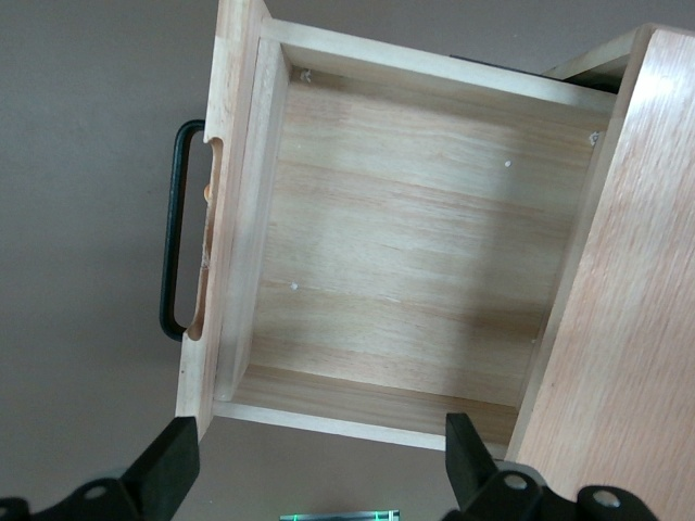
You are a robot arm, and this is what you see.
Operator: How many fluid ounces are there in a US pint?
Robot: There are 16 US fluid ounces in a US pint.
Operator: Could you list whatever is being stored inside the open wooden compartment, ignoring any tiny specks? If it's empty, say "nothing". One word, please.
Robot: Nothing
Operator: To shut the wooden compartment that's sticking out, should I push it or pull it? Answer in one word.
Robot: Push
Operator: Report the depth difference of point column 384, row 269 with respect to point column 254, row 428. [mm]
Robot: That's about -266 mm.
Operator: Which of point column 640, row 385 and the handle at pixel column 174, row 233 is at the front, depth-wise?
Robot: The nearer one is point column 640, row 385.
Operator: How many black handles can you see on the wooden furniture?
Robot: Just one
